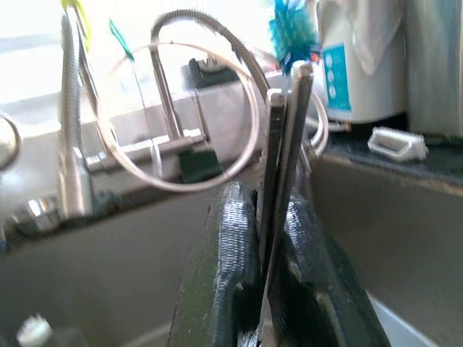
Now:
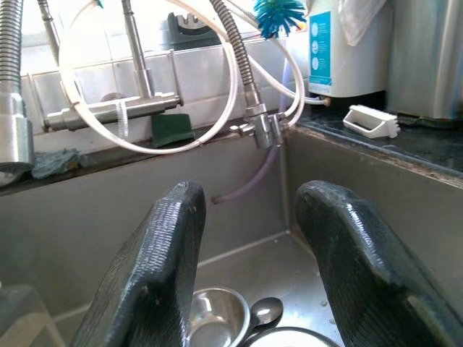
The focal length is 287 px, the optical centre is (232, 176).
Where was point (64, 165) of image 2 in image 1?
[102, 207]
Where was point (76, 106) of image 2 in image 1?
[113, 152]
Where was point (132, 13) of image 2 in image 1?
[160, 64]
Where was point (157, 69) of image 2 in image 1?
[183, 110]
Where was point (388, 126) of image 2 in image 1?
[415, 147]
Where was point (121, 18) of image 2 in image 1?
[150, 69]
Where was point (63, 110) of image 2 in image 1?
[100, 155]
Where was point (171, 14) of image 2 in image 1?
[193, 59]
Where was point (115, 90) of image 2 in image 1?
[144, 132]
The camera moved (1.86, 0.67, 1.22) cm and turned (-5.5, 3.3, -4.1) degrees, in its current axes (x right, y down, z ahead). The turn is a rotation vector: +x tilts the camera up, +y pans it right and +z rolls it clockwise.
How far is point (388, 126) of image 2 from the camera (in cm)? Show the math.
In image 1: (415, 147)
Lens distortion: small
With the camera's turn undone = (415, 147) rotated by (5.5, -3.3, 4.1) degrees = (397, 133)
Shift in x = 397 - 388 = 9 px, too small to triangulate
Estimated depth: about 32.4 cm
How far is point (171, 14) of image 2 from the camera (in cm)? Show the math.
In image 1: (193, 59)
Lens distortion: small
With the camera's turn undone = (193, 59) rotated by (5.5, -3.3, 4.1) degrees = (184, 21)
Shift in x = 184 - 171 = 13 px
Pixels from centre = 184 - 232 = -48 px
Depth = (focal length * move right - pixels from centre * move ahead) / shift = (287 * 1.86 - (-48) * 1.22) / 13 = (533.82 - (-58.56)) / 13 = 592.38 / 13 = 45.6 cm
